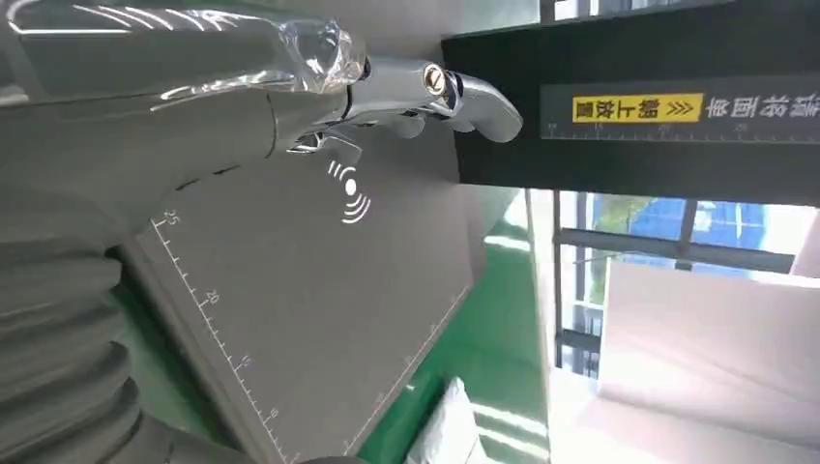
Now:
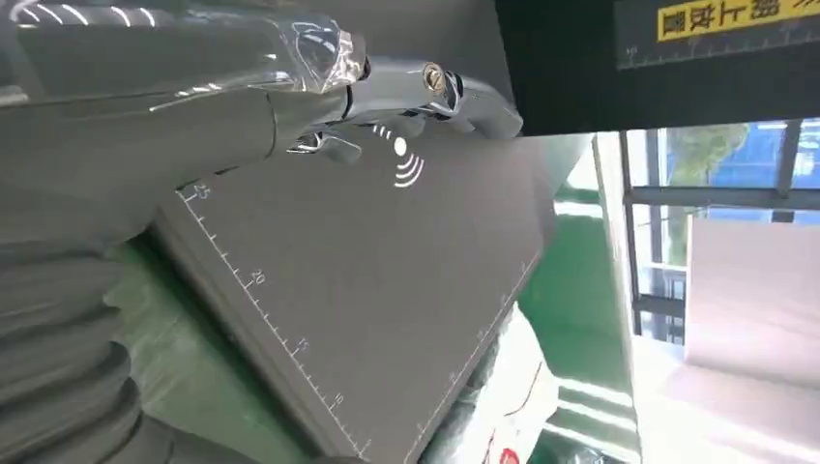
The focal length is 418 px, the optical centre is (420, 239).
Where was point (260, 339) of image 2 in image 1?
[208, 354]
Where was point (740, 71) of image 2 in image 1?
[631, 155]
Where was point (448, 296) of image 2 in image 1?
[382, 322]
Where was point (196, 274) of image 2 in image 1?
[157, 292]
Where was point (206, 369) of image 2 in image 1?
[149, 380]
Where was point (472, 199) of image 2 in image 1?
[411, 236]
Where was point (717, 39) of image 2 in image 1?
[615, 127]
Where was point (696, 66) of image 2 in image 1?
[600, 146]
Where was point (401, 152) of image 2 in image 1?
[351, 192]
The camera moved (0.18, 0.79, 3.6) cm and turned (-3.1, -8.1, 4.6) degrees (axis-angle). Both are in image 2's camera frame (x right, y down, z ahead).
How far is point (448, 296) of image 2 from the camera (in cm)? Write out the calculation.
In image 1: (382, 322)
Lens distortion: small
With the camera's turn undone = (382, 322) rotated by (3.1, 8.1, -4.6) degrees = (447, 299)
Disparity in y = 299 − 296 = 3 px, too small to triangulate
Depth by eye ≈ 32.9 cm
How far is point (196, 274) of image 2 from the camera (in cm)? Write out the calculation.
In image 1: (157, 292)
Lens distortion: small
With the camera's turn undone = (157, 292) rotated by (3.1, 8.1, -4.6) degrees = (238, 283)
Disparity in x = 238 − 196 = 42 px
Pixels from centre = 238 − 420 = -182 px
Depth = (focal length × move right − pixels from centre × move ahead) ÷ disparity = (418 × 0.18 − (-182) × 3.6) ÷ 42 = (75.24 − (-655.2)) ÷ 42 = 730.44 ÷ 42 = 17.4 cm
